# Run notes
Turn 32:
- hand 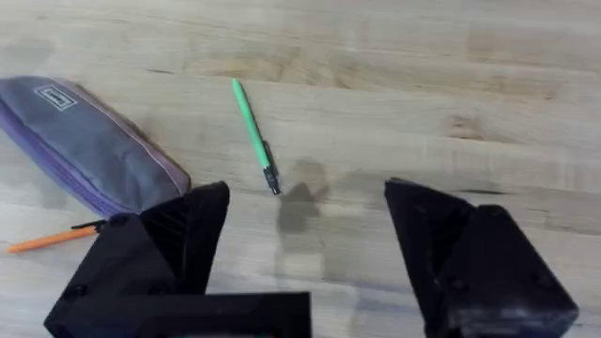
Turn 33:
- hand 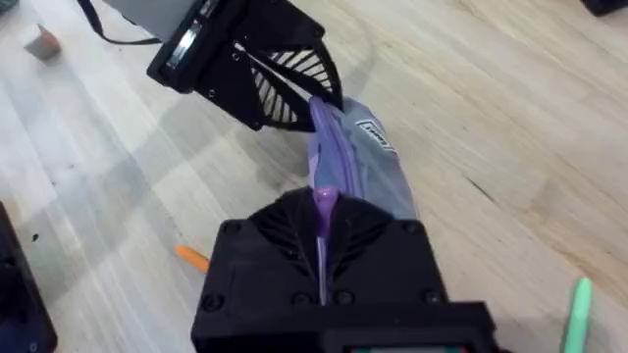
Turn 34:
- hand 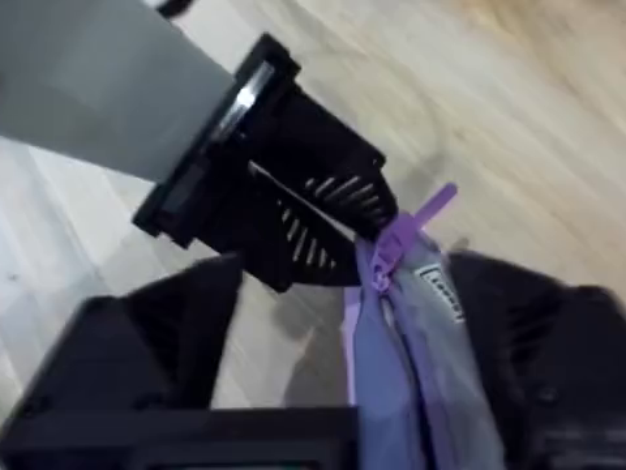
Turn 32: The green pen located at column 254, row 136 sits 15.8 inches from the camera.
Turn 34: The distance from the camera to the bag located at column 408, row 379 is 8.7 inches.
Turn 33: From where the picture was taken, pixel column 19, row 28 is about 20.7 inches away.
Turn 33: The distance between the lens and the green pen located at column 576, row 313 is 10.0 inches.
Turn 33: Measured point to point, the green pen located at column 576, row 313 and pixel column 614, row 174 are 4.6 inches apart.
